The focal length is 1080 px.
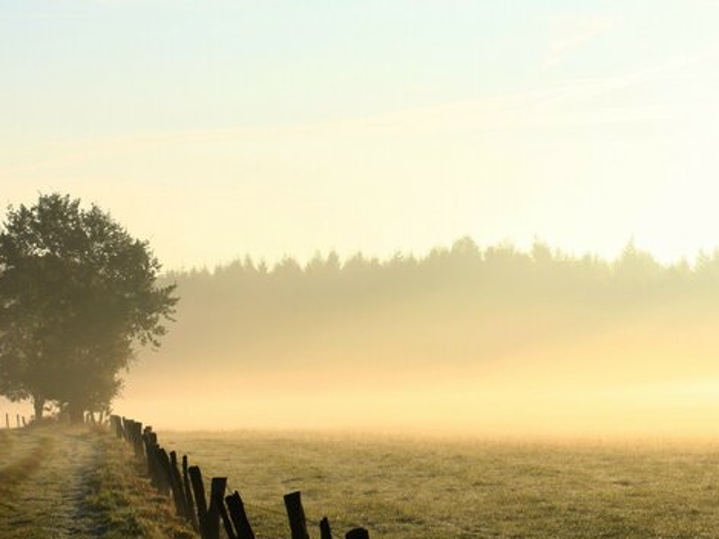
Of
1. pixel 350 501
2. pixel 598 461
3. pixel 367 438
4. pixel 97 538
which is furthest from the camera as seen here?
pixel 367 438

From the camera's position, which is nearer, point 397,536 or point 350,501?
point 397,536

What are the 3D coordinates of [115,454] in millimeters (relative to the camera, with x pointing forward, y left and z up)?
(50256, 11343, -8602)

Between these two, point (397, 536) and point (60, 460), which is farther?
point (60, 460)

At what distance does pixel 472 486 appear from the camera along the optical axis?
121 ft

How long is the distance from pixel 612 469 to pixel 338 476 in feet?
34.2

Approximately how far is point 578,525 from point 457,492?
836cm

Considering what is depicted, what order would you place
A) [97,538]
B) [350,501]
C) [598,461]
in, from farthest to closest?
1. [598,461]
2. [350,501]
3. [97,538]

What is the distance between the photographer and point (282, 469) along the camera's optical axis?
148 ft

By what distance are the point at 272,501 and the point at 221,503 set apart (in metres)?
13.2

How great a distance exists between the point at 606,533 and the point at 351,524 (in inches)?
260

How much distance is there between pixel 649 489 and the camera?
34192 mm

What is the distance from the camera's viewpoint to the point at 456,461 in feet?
152

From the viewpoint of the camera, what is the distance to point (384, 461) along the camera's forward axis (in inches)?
1869

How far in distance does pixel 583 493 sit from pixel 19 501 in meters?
17.3

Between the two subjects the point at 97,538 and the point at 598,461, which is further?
the point at 598,461

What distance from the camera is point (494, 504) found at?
31887 mm

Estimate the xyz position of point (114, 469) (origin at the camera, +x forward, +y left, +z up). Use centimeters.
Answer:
(4084, 928, -757)

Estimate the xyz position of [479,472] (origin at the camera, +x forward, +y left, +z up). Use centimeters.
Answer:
(4127, -455, -774)

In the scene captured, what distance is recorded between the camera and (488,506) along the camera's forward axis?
31.6 metres

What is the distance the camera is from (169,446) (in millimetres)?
61606

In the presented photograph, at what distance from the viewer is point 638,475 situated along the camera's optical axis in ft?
127

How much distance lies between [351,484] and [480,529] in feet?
37.5
